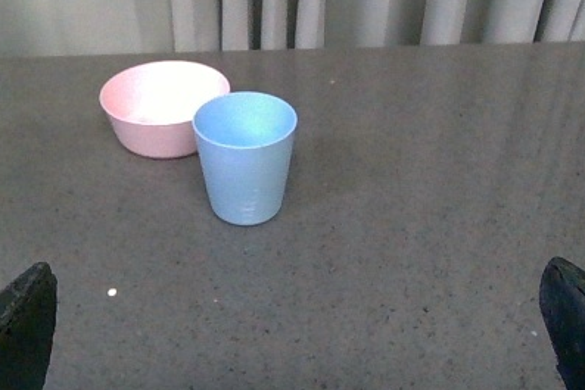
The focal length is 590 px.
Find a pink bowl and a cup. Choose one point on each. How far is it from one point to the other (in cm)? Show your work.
Pink bowl: at (151, 102), depth ≈ 58.2 cm
Cup: at (245, 130), depth ≈ 46.8 cm
Offset across the image ≈ 9.9 cm
Depth offset = 58.2 - 46.8 = 11.4 cm
Straight-line distance = √(offset across the image² + depth offset²) = √(9.9² + 11.4²) = 15.1 cm
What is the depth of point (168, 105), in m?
0.586
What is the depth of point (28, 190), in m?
0.487
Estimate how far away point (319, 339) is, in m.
0.359
